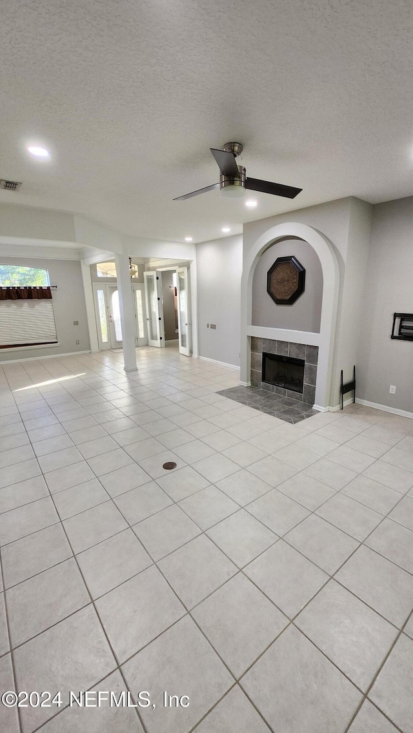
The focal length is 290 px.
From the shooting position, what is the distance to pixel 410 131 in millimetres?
2143

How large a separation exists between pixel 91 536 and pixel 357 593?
5.87 feet

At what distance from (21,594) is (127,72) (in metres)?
3.02

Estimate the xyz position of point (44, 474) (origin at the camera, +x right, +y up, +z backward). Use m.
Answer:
(-1.60, -1.07, -2.91)

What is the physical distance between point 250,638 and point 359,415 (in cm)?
332

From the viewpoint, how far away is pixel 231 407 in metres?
4.46

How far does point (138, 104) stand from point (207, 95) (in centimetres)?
44

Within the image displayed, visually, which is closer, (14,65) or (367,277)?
(14,65)

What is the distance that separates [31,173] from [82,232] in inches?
75.0

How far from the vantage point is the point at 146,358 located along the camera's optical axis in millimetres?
7840

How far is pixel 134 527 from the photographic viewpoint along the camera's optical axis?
7.34ft

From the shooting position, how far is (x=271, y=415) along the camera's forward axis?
13.7ft

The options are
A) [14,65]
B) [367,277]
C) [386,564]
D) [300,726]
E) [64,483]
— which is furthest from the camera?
[367,277]

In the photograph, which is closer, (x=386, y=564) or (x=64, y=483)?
(x=386, y=564)

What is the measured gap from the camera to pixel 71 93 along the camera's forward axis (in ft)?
5.67

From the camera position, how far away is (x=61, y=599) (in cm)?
172

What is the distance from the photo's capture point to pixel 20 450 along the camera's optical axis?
133 inches

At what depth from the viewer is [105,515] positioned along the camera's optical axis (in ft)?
7.74

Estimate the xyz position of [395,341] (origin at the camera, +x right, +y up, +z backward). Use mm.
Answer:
(2557, 341, -3992)

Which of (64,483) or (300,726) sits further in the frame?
(64,483)

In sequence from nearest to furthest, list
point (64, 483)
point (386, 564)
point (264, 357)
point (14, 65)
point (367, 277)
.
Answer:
point (14, 65), point (386, 564), point (64, 483), point (367, 277), point (264, 357)

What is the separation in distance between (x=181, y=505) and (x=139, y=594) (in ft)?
2.53

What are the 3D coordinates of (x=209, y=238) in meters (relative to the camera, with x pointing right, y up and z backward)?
(0.06, 2.72, -6.23)
